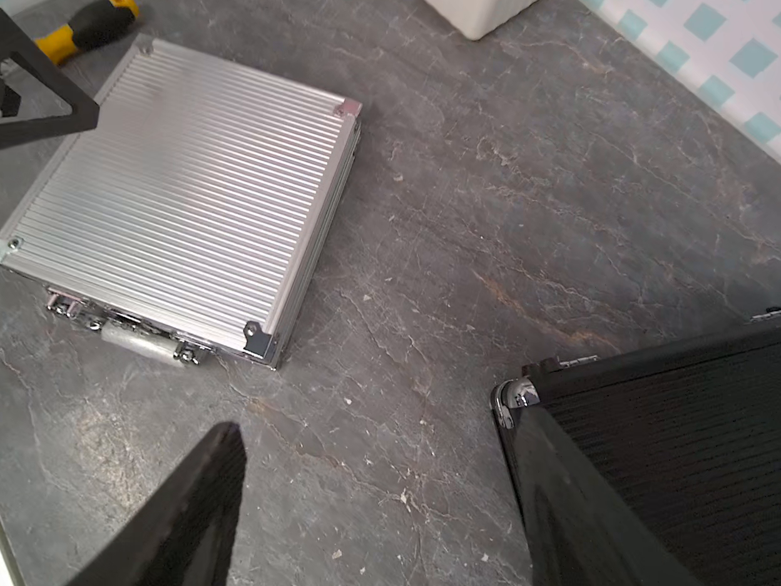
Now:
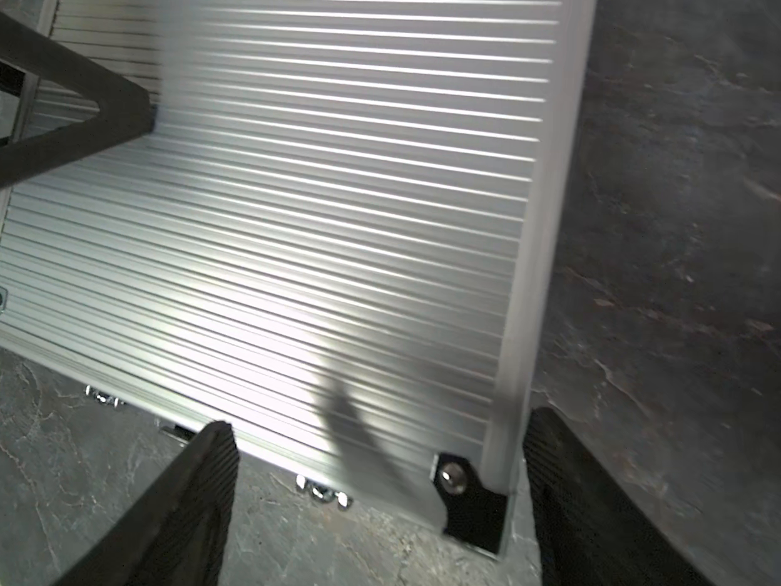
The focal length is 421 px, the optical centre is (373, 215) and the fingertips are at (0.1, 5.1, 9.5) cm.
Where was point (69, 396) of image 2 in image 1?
[82, 329]
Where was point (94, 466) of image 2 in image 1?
[93, 378]
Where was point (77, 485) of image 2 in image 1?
[74, 390]
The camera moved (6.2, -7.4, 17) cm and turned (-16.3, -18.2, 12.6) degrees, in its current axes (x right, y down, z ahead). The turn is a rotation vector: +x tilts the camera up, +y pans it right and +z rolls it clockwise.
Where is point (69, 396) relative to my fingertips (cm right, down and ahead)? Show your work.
In image 1: (82, 329)
Lens distortion: small
Corrected for the turn = (82, 329) rotated by (16.3, 18.2, -12.6) degrees = (270, 236)
Parallax in x = 270 - 69 = 201 px
Pixels from centre = 270 - 373 = -103 px
Depth = (focal length * move right - pixels from centre * move ahead) / parallax = (421 * 6.2 - (-103) * 17) / 201 = (2610.2 - (-1751)) / 201 = 4361.2 / 201 = 21.7 cm
Right of the camera: about -15.7 cm
Down from the camera: about 8.7 cm
Offset = (right, down, depth) - fingertips = (-15.7, 8.7, 21.7) - (0.1, 5.1, 9.5) = (-15.8, 3.6, 12.2) cm
Between the fingers? no
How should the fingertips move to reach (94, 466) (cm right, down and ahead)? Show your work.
In image 1: (93, 378)
Lens distortion: small
Corrected for the turn = (93, 378) rotated by (16.3, 18.2, -12.6) degrees = (290, 272)
Parallax in x = 290 - 94 = 196 px
Pixels from centre = 290 - 373 = -83 px
Depth = (focal length * move right - pixels from centre * move ahead) / parallax = (421 * 6.2 - (-83) * 17) / 196 = (2610.2 - (-1411)) / 196 = 4021.2 / 196 = 20.5 cm
Right of the camera: about -13.7 cm
Down from the camera: about 11.4 cm
Offset = (right, down, depth) - fingertips = (-13.7, 11.4, 20.5) - (0.1, 5.1, 9.5) = (-13.8, 6.3, 11.0) cm
Between the fingers? no
